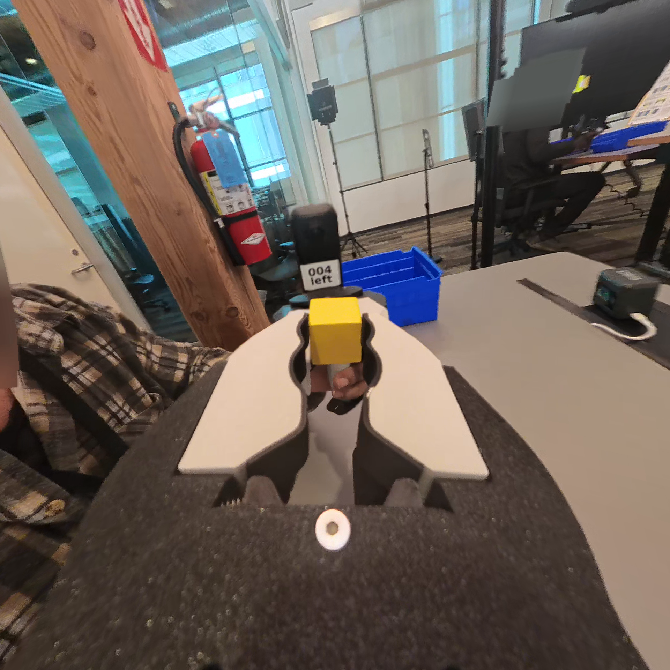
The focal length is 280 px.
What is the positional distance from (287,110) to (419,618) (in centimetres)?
523.8

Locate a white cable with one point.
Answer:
(648,334)

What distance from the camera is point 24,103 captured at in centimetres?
299.0

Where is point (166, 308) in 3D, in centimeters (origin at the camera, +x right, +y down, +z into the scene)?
(-204.3, -32.0, 341.0)

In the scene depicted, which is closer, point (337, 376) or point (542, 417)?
point (337, 376)

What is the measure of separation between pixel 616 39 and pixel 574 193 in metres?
2.479

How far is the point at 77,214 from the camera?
1.846 metres

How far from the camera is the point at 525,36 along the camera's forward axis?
114.10 inches

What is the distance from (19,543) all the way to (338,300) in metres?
0.299

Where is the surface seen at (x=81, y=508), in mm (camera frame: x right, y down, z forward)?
(-218, 149, 242)

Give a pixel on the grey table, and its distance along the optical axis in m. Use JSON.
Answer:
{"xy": [526, 362], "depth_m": 0.413}

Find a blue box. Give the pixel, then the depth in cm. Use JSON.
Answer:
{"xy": [399, 286], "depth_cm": 51.9}

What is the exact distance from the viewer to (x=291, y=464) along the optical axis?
0.238 feet

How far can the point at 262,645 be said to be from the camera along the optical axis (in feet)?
0.123

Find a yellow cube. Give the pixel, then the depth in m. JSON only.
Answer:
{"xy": [335, 329], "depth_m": 0.131}

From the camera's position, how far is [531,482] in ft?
0.200

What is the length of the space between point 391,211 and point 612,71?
9.249 feet

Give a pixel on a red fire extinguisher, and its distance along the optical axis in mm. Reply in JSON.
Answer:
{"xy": [235, 217], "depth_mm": 725}

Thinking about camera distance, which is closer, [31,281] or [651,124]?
[31,281]

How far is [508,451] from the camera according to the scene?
67 millimetres

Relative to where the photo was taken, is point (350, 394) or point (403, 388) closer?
point (403, 388)

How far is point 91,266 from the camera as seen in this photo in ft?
6.079
